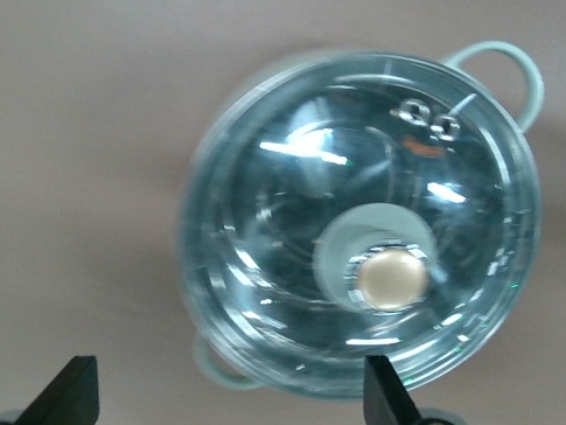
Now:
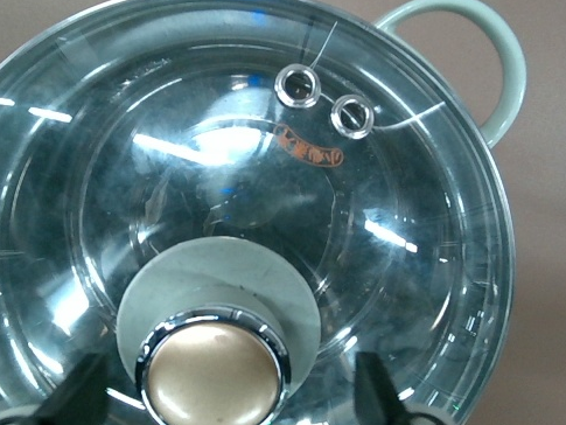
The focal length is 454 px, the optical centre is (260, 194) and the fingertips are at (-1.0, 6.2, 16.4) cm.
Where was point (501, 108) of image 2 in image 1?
[527, 109]
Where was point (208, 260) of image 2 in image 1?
[371, 218]
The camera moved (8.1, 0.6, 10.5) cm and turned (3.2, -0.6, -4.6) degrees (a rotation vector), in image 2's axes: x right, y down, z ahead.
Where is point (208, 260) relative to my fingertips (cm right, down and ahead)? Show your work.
In image 1: (371, 218)
Lens distortion: small
Corrected for the turn = (371, 218) rotated by (-3.2, 0.6, 4.6) degrees = (373, 253)
Disparity in x = 373 - 208 = 165 px
Pixels from centre = 373 - 260 = 113 px
Depth = (focal length * move right - pixels from centre * move ahead) / disparity = (454 * 8.1 - 113 * 10.5) / 165 = (3677.4 - 1186.5) / 165 = 2490.9 / 165 = 15.1 cm
Right of the camera = (x - centre x) * depth / focal length = (208 - 260) * 15.1 / 454 = -1.7 cm
Down from the camera = (y - centre y) * depth / focal length = (260 - 194) * 15.1 / 454 = 2.2 cm
Offset = (right, down, depth) - fingertips = (-1.7, 2.2, 15.1) - (-1.0, 6.2, 16.4) = (-0.7, -4.0, -1.3) cm
Between the fingers? no
